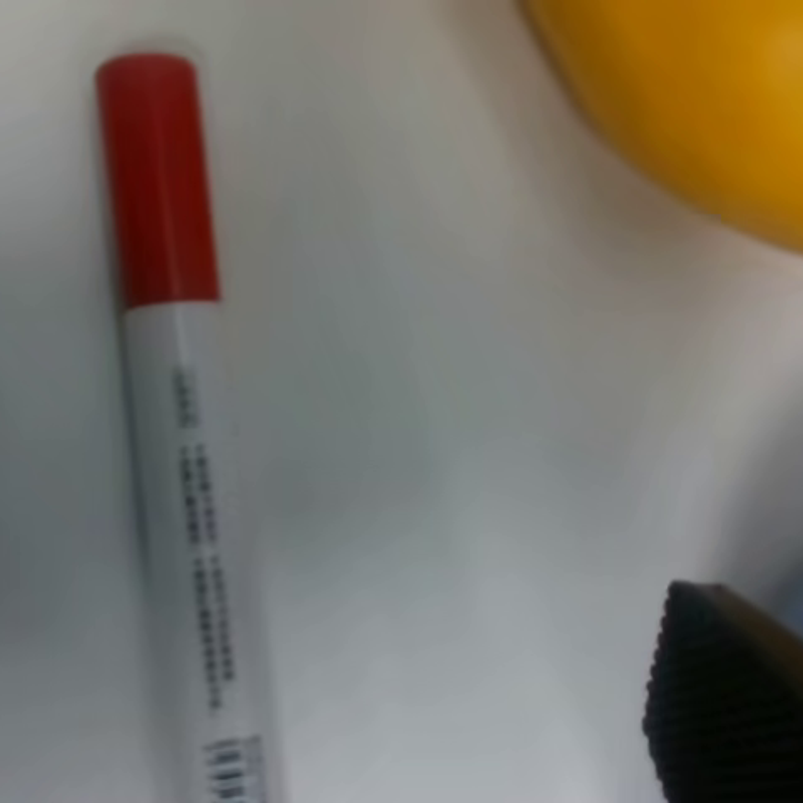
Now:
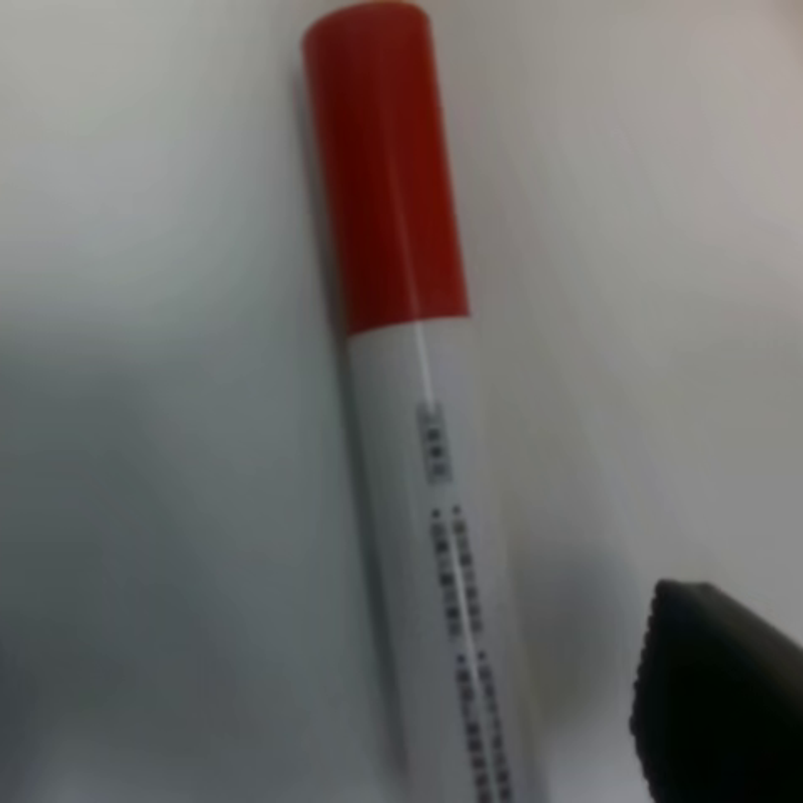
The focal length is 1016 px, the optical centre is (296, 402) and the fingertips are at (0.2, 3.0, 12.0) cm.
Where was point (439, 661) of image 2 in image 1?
[180, 563]
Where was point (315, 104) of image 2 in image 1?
[104, 128]
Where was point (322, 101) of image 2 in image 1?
[109, 126]
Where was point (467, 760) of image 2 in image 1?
[199, 637]
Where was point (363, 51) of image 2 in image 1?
[143, 93]
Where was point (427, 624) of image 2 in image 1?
[173, 534]
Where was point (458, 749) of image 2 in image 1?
[191, 629]
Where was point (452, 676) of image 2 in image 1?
[190, 574]
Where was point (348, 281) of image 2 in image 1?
[126, 268]
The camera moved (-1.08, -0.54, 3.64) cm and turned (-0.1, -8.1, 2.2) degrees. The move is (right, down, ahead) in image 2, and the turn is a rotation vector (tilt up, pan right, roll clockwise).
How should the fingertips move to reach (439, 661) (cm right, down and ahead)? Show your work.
Same point in image 1: (180, 563)
Lens distortion: small
With the camera's turn undone = (180, 563) rotated by (0.1, 8.1, -2.2) degrees = (330, 562)
Disparity in x = 330 - 439 = -109 px
Pixels from centre = 330 - 296 = 34 px
Depth = (focal length × move right - pixels from centre × move ahead) / disparity = (1016 × (-1.08) - 34 × 3.64) / (-109) = (-1097.28 - 123.76) / (-109) = -1221.04 / (-109) = 11.2 cm
Right of the camera = (x - centre x) × depth / focal length = (439 - 296) × 11.2 / 1016 = 1.6 cm
Down from the camera = (y - centre y) × depth / focal length = (661 - 402) × 11.2 / 1016 = 2.9 cm
Offset = (right, down, depth) - fingertips = (1.6, 2.9, 11.2) - (0.2, 3.0, 12.0) = (1.4, -0.1, -0.8) cm
Would the fingertips close on that exact spot? yes
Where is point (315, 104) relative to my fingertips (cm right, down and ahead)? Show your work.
Same point in image 1: (104, 128)
Lens distortion: small
With the camera's turn undone = (104, 128) rotated by (0.1, 8.1, -2.2) degrees = (240, 136)
Disparity in x = 240 - 315 = -75 px
Pixels from centre = 240 - 296 = -56 px
Depth = (focal length × move right - pixels from centre × move ahead) / disparity = (1016 × (-1.08) - (-56) × 3.64) / (-75) = (-1097.28 - (-203.84)) / (-75) = -893.44 / (-75) = 11.9 cm
Right of the camera = (x - centre x) × depth / focal length = (315 - 296) × 11.9 / 1016 = 0.2 cm
Down from the camera = (y - centre y) × depth / focal length = (104 - 402) × 11.9 / 1016 = -3.5 cm
Offset = (right, down, depth) - fingertips = (0.2, -3.5, 11.9) - (0.2, 3.0, 12.0) = (0.0, -6.5, -0.1) cm
Would the fingertips close on that exact spot? no
